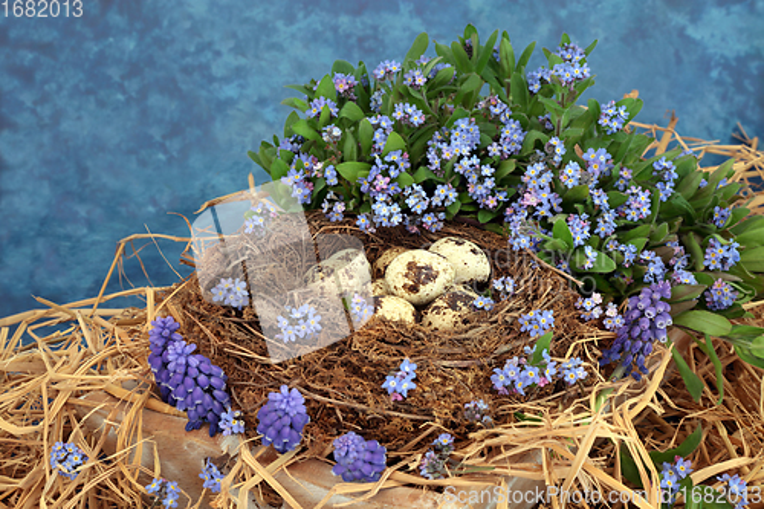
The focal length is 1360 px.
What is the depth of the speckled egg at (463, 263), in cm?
63.6
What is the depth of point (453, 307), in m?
0.614
